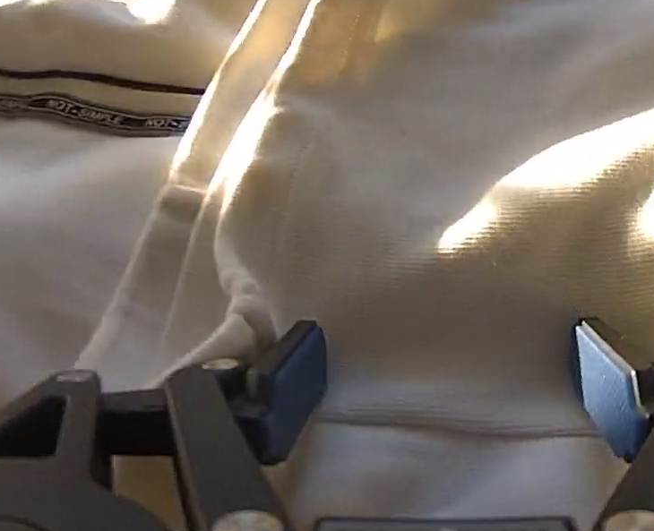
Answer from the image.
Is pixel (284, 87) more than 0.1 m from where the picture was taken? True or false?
true
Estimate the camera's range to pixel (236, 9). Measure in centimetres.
29.2 cm
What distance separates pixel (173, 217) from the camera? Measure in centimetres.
20.6 cm
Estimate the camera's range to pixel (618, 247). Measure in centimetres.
15.3 cm
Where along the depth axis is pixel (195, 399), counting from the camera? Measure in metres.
0.088 m
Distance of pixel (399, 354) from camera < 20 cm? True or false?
true
